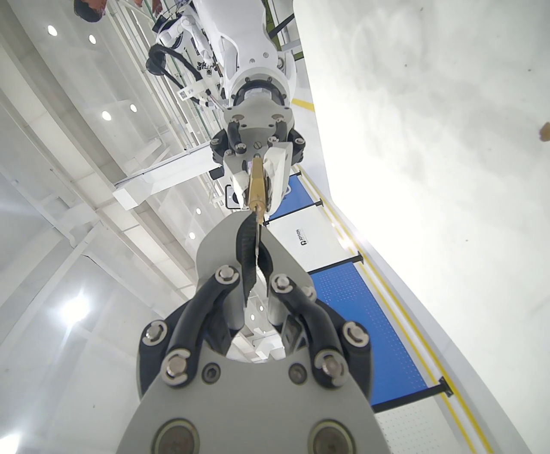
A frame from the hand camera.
Depth of point (x=185, y=142) from the viewer?
5.32 m
Point (x=414, y=342) — depth?
1.71 m
Identify whichever of point (x=105, y=40) and point (x=96, y=307) lies farther from the camera.
point (x=105, y=40)
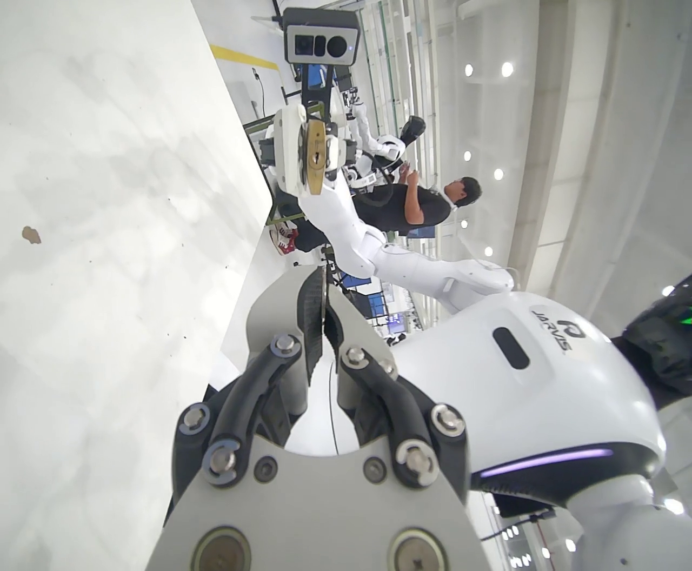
Depth of point (x=263, y=194) from the viewer?
0.67 m
Point (x=422, y=45) — depth?
4.06 m
Identify whichever of point (x=152, y=357) and point (x=451, y=299) lies farther from the camera.
point (x=451, y=299)
